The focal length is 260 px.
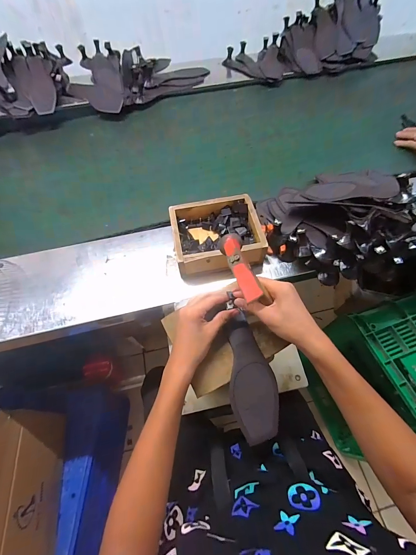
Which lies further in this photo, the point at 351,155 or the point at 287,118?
the point at 287,118

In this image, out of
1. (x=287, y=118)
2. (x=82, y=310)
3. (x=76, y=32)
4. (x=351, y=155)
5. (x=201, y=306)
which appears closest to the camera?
(x=201, y=306)

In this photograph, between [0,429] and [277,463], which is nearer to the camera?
[277,463]

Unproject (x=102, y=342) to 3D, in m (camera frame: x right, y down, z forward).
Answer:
(-0.418, 0.257, 1.030)

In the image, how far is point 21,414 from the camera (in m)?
0.67

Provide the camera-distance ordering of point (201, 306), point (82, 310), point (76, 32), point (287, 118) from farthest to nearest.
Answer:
point (76, 32) → point (287, 118) → point (82, 310) → point (201, 306)

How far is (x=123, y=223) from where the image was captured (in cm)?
73.9

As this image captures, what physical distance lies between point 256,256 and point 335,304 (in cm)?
96.1

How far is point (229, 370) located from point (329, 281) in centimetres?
27.3

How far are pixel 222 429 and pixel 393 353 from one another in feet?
1.59

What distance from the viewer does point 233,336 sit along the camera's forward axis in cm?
44.8

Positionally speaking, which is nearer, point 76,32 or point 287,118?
point 287,118

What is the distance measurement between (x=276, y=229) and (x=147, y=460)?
1.476 ft

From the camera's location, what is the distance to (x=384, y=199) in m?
0.50

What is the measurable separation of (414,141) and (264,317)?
74.2 cm

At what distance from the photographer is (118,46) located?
1465 mm

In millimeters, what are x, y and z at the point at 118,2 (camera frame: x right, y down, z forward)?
(-462, -1424, 1350)

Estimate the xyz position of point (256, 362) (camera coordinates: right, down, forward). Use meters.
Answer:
(0.080, 0.142, 0.434)

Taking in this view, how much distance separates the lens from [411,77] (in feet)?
3.35

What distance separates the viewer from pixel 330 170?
38.61 inches

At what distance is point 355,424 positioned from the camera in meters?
0.36

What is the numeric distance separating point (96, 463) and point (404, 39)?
2.05 metres

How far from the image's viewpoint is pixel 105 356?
1.03m
